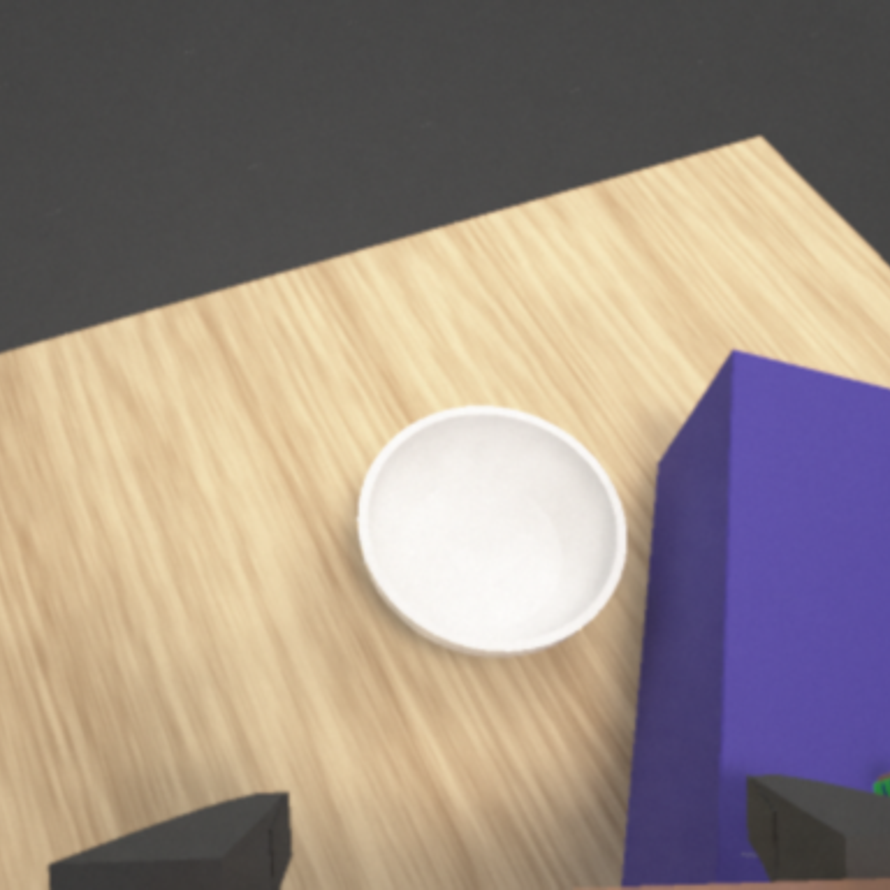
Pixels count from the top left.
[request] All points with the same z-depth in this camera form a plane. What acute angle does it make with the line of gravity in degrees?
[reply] 57
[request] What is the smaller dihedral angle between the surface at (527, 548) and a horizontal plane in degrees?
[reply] 0
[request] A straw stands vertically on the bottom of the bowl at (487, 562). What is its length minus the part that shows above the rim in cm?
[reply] 2.2
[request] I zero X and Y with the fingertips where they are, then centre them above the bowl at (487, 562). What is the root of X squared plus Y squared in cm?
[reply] 8.9
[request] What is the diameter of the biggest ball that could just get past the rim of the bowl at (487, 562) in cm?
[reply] 7.6
